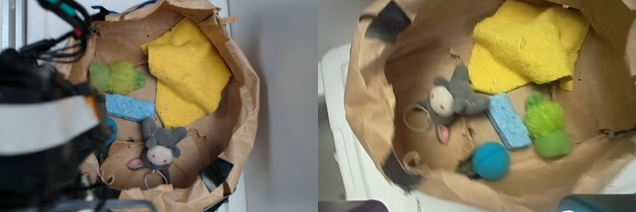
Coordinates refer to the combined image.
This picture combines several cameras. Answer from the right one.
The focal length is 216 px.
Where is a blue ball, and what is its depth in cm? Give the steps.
Location: (492, 160)
Edges: (471, 161), (509, 161)
Size in pixels = 509 - 471 = 38 px
Real size ≈ 4.1 cm
Depth = focal length * real size / size in pixels = 216 * 4.1 / 38 = 23.3 cm
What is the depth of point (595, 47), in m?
0.249
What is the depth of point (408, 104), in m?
0.263
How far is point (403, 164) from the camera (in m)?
0.138
